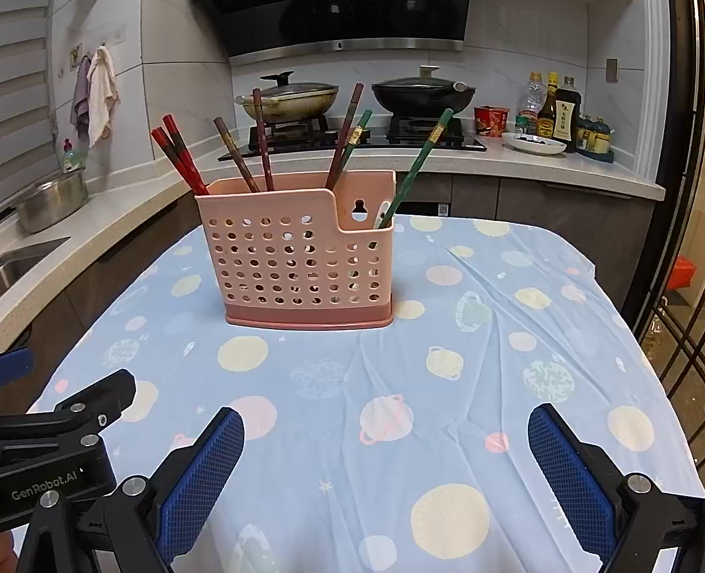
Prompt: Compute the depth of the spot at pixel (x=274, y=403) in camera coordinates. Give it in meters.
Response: 0.279m.

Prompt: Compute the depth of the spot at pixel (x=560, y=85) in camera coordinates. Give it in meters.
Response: 0.936m.

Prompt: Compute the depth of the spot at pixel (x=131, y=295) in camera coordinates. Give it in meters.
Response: 0.445m.

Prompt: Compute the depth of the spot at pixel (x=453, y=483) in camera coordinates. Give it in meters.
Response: 0.207m.

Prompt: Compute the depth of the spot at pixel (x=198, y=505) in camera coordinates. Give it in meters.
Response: 0.071m.

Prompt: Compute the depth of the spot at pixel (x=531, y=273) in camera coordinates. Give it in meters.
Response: 0.432m.

